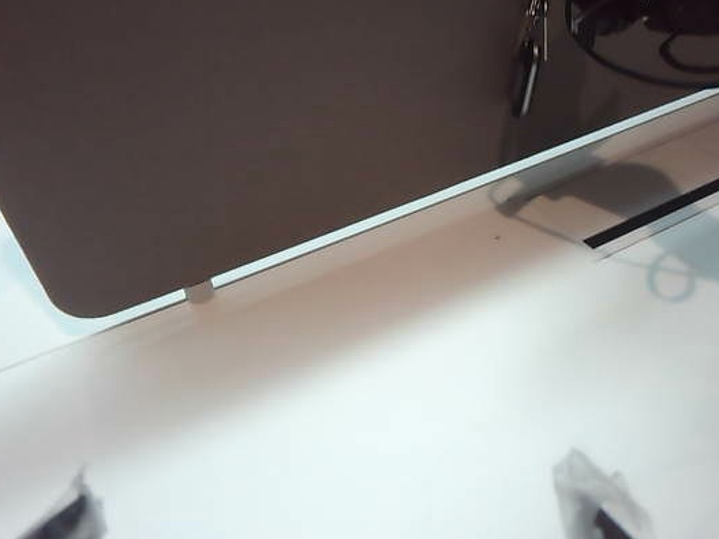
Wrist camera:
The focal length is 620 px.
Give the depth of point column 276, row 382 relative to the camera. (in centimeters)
46.5 centimeters
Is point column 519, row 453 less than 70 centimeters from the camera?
yes
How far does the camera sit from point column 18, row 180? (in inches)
16.4 inches
